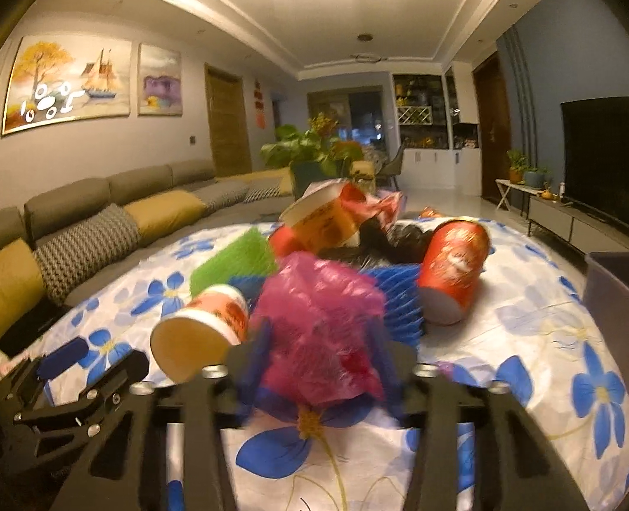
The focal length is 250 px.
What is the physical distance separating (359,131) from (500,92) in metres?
2.856

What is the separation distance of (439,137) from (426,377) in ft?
17.242

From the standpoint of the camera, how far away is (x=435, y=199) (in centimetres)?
345.7

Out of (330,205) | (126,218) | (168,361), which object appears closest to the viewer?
(168,361)

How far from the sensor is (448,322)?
0.640 feet

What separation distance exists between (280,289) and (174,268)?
1.027ft

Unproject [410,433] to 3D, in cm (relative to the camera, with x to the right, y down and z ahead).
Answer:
(5.8, 10.9, 12.1)

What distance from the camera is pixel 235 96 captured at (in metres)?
3.075

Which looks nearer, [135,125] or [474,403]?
[474,403]

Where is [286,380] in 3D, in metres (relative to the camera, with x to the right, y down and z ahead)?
(-0.015, 0.065, 0.121)

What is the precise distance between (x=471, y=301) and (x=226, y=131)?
137.53 inches

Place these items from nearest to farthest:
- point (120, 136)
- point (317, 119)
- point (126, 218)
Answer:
1. point (126, 218)
2. point (120, 136)
3. point (317, 119)

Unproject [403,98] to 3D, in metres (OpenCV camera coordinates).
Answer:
(1.718, -3.086, 4.084)

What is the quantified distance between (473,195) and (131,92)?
4993mm

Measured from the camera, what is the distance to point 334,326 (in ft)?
0.391

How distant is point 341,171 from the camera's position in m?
0.682

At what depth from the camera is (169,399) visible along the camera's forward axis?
0.064 meters

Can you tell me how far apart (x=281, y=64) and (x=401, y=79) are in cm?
230.6

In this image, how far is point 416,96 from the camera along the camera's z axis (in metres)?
3.982

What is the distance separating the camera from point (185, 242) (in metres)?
0.500

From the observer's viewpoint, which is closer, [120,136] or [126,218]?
[126,218]

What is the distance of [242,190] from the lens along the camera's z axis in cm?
226.4

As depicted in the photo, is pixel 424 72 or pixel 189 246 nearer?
pixel 189 246
